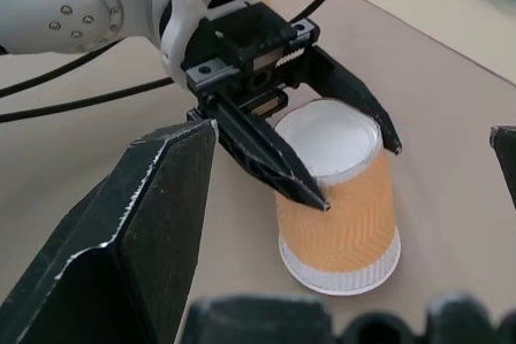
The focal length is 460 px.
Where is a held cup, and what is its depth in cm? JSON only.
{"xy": [334, 208], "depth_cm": 21.7}
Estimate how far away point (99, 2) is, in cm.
25.3
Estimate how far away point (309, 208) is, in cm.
21.8
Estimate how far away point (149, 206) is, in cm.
6.5
